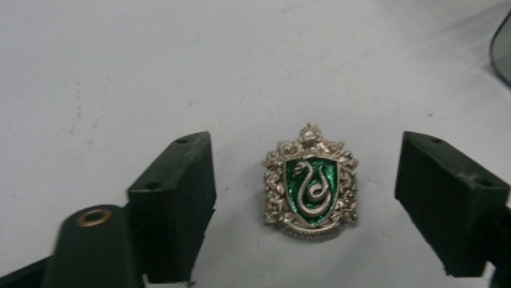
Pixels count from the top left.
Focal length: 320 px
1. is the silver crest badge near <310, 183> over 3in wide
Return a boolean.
False
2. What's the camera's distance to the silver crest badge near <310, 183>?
10cm
